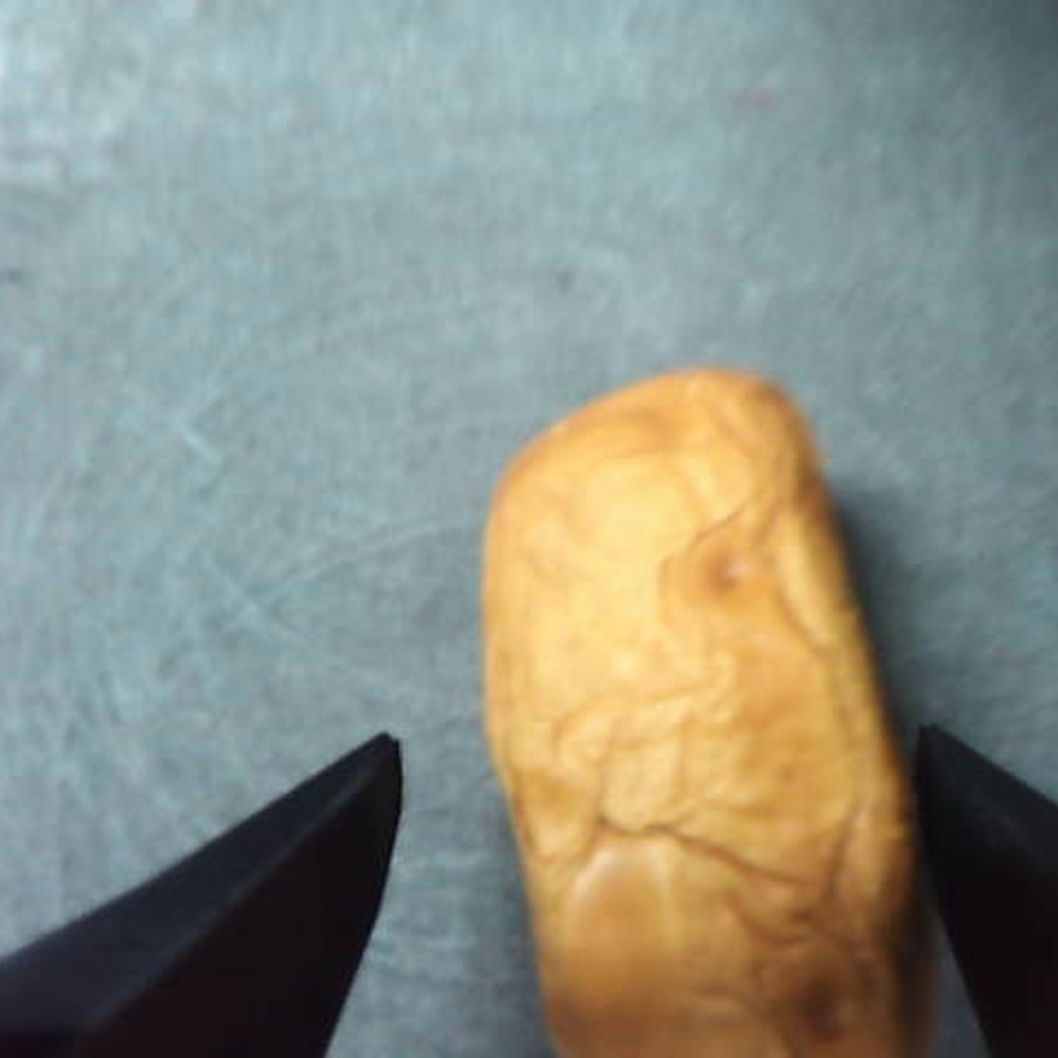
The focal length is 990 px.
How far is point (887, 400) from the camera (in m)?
0.167
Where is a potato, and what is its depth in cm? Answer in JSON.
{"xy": [695, 730], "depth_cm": 10.5}
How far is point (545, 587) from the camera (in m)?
0.114
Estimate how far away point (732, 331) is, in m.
0.171
